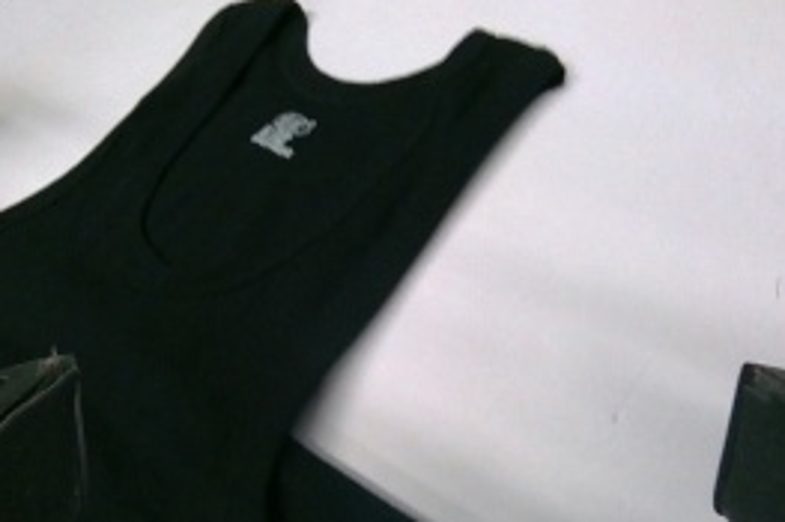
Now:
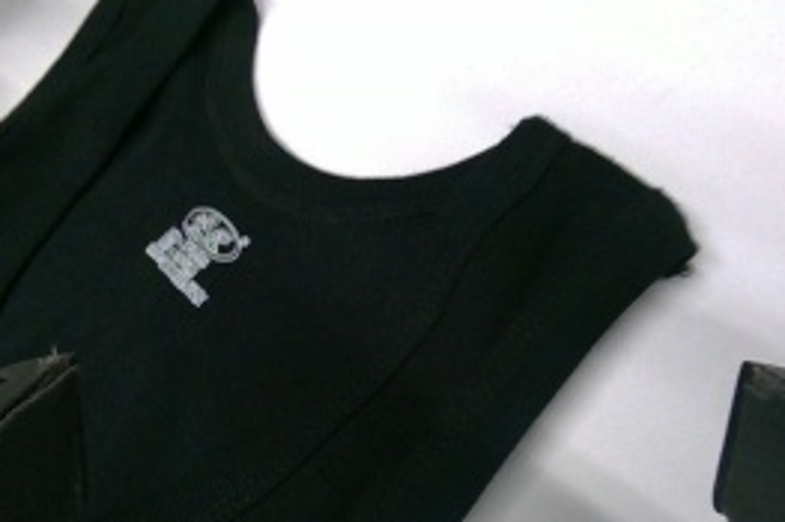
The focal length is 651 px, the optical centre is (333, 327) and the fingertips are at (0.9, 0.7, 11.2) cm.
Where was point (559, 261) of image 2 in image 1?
[491, 91]
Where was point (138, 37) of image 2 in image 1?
[232, 40]
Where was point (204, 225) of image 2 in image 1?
[286, 120]
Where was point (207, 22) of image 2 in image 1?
[275, 27]
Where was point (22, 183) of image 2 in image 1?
[165, 122]
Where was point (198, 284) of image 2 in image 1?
[287, 148]
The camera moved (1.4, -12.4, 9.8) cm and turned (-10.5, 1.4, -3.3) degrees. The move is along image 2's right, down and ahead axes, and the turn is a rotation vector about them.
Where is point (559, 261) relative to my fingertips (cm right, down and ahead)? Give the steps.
Same point in image 1: (491, 91)
Lens distortion: small
With the camera's turn undone = (491, 91) rotated by (10.5, -1.4, 3.3) degrees = (505, -43)
Shift in y = -43 − 261 = -304 px
Pixels from centre = -43 − 327 = -370 px
Depth = (focal length × move down − pixels from centre × move ahead) / shift = (651 × (-12.4) − (-370) × 9.8) / (-304) = (-8072.4 − (-3626)) / (-304) = -4446.4 / (-304) = 14.6 cm
Right of the camera = (x − centre x) × depth / focal length = (559 − 333) × 14.6 / 651 = 5.1 cm
Down from the camera = (y − centre y) × depth / focal length = (261 − 327) × 14.6 / 651 = -1.5 cm
Offset = (right, down, depth) − fingertips = (5.1, -1.5, 14.6) − (0.9, 0.7, 11.2) = (4.2, -2.2, 3.4) cm
Between the fingers? no
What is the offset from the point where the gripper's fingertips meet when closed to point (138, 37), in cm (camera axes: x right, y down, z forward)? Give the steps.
Same point in image 1: (232, 40)
Lens distortion: small
With the camera's turn undone = (232, 40) rotated by (10.5, -1.4, 3.3) degrees = (226, -125)
Shift in y = -125 − 37 = -162 px
Pixels from centre = -125 − 327 = -452 px
Depth = (focal length × move down − pixels from centre × move ahead) / shift = (651 × (-12.4) − (-452) × 9.8) / (-162) = (-8072.4 − (-4429.6)) / (-162) = -3642.8 / (-162) = 22.5 cm
Right of the camera = (x − centre x) × depth / focal length = (138 − 333) × 22.5 / 651 = -6.7 cm
Down from the camera = (y − centre y) × depth / focal length = (37 − 327) × 22.5 / 651 = -10.0 cm
Offset = (right, down, depth) − fingertips = (-6.7, -10.0, 22.5) − (0.9, 0.7, 11.2) = (-7.6, -10.7, 11.3) cm
Between the fingers? no
